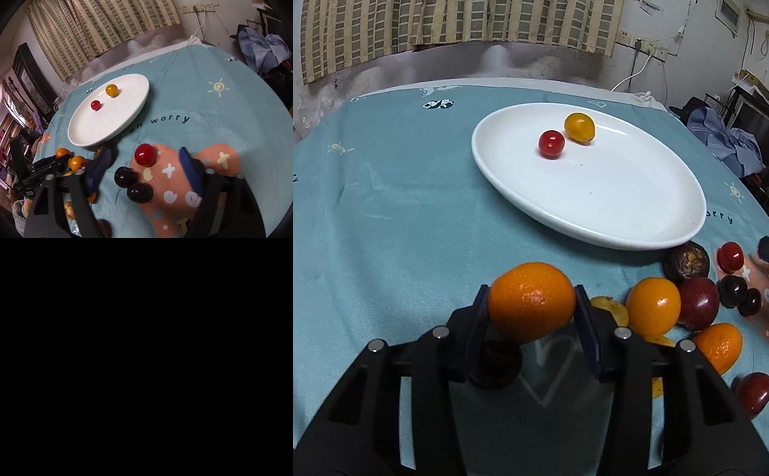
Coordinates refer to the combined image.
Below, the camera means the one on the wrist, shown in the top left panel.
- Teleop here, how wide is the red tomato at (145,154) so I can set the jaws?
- about 3.2 centimetres
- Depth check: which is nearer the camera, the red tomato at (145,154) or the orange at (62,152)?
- the red tomato
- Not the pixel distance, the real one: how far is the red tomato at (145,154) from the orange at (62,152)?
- about 21.0 centimetres
